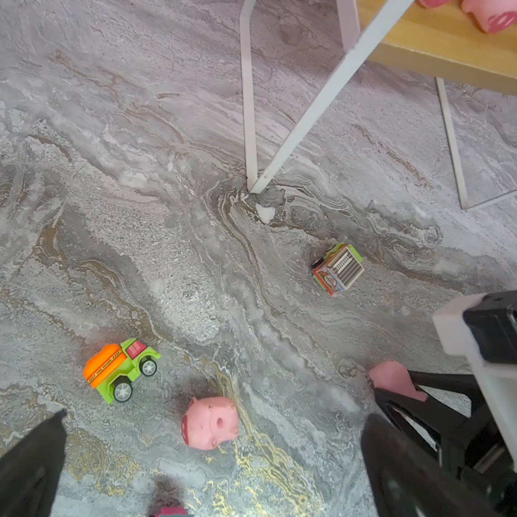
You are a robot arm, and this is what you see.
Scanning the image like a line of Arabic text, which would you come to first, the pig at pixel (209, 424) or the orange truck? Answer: the pig
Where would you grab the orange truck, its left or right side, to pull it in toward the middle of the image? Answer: right
